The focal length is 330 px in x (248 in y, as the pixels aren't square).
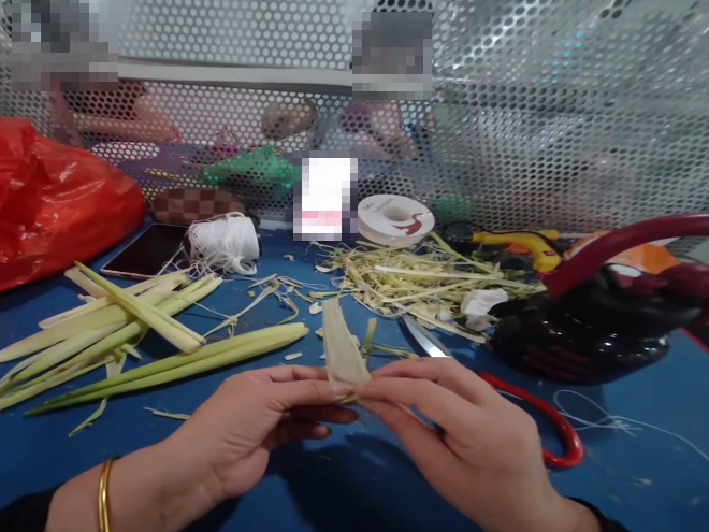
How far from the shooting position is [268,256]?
0.481 metres

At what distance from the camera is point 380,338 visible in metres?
0.372

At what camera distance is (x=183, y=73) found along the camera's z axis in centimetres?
42.7

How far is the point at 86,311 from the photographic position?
0.282 metres

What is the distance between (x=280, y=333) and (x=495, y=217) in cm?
42.2

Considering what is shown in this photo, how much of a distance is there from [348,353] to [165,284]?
25.7cm

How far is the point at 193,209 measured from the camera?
48.9cm

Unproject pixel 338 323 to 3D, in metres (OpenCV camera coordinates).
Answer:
(-0.011, 0.052, 0.229)

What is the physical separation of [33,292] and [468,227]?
627mm

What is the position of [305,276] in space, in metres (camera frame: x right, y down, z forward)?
(-0.066, 0.018, 0.455)

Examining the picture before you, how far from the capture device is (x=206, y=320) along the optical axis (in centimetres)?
33.8

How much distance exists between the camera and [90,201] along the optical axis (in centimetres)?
34.9

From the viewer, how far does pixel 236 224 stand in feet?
1.358

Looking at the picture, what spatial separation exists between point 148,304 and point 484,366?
1.163 feet

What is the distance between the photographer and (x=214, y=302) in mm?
366

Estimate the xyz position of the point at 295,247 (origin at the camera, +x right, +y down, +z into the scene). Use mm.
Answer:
(-91, -38, 518)

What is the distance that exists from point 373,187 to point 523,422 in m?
0.483

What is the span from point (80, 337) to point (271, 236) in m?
0.348
